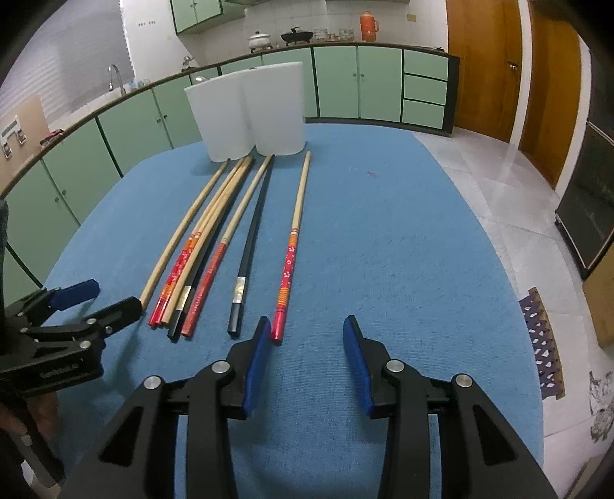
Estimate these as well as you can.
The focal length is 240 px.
Comparing the spot at (x=365, y=246) and the spot at (x=181, y=112), the smaller distance from the camera belongs to the spot at (x=365, y=246).
Comparing the spot at (x=397, y=254) and the spot at (x=454, y=172), the smaller distance from the camera belongs to the spot at (x=397, y=254).
Comparing the spot at (x=251, y=372) and the spot at (x=268, y=397), the smaller distance from the camera belongs to the spot at (x=251, y=372).
